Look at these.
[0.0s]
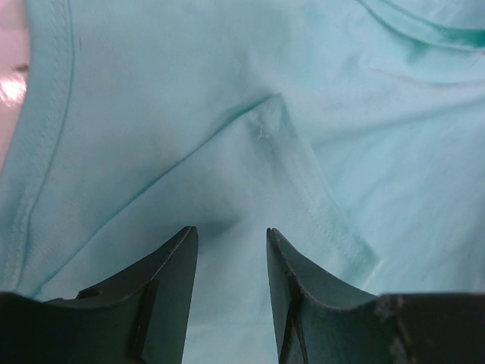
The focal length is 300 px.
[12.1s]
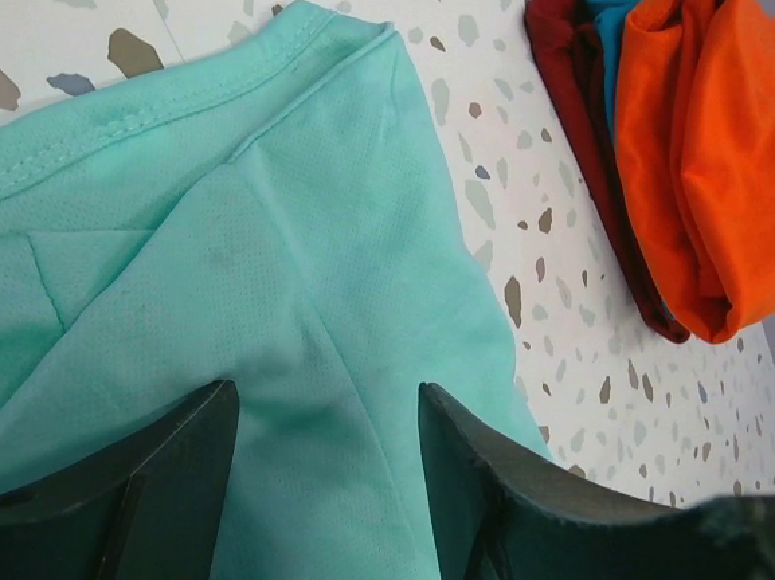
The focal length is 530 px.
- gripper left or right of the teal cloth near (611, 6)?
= left
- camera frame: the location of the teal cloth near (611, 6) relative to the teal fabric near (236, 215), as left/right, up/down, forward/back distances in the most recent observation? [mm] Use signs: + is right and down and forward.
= 181, -146, 146
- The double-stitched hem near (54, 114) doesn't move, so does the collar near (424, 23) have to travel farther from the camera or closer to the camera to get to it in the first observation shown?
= closer
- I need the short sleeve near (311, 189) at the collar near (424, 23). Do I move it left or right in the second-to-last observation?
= right
